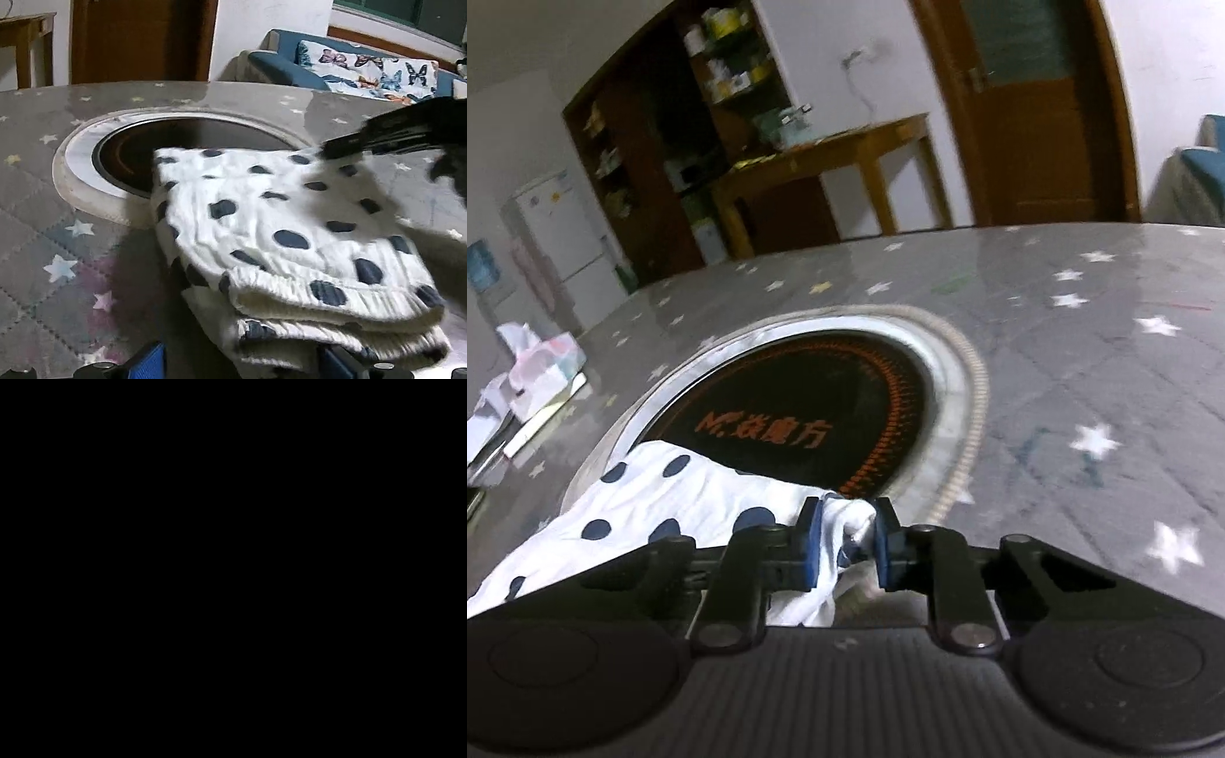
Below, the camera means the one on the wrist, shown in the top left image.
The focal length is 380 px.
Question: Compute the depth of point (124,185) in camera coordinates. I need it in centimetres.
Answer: 32.9 centimeters.

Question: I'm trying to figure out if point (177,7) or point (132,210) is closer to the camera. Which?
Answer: Point (132,210).

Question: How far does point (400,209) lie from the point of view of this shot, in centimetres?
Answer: 34.8 centimeters.

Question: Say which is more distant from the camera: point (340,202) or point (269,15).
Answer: Point (269,15).

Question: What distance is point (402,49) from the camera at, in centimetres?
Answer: 295.5 centimeters.

